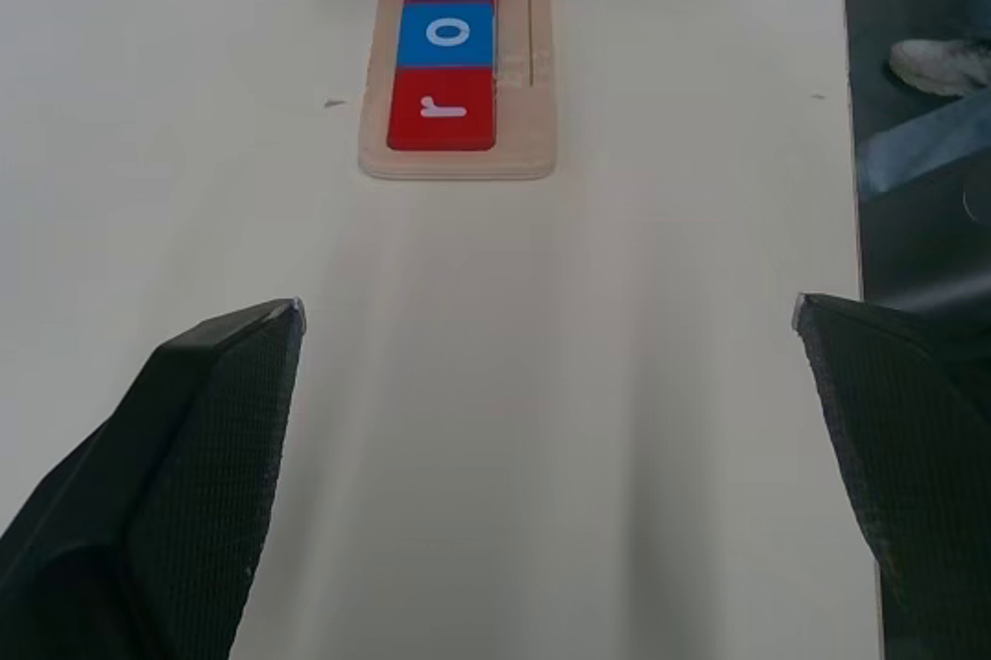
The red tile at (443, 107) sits 9.1 inches from the camera.
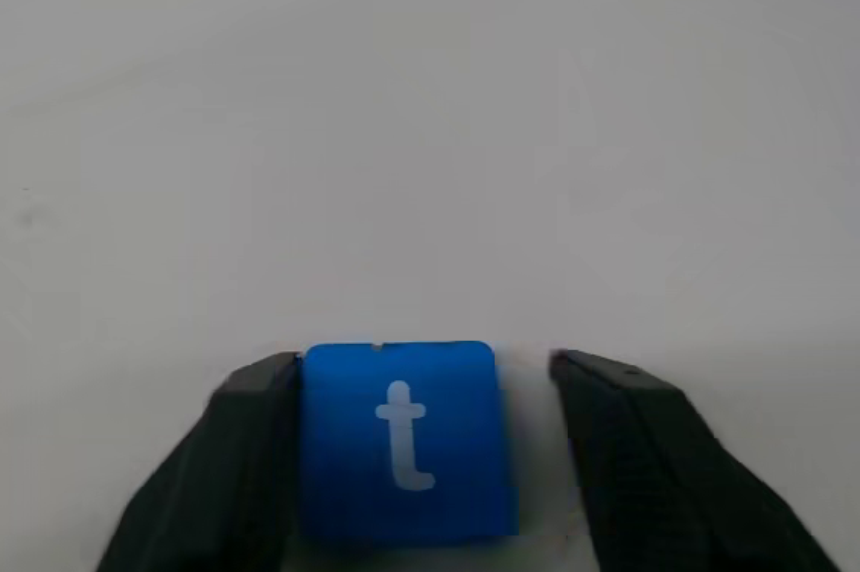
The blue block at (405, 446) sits 3.6 inches from the camera.
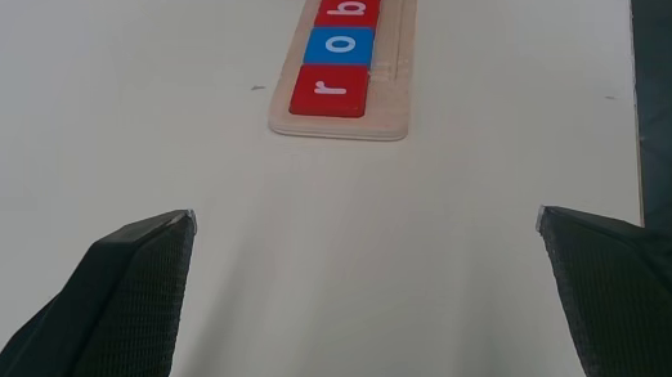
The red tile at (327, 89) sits 9.2 inches from the camera.
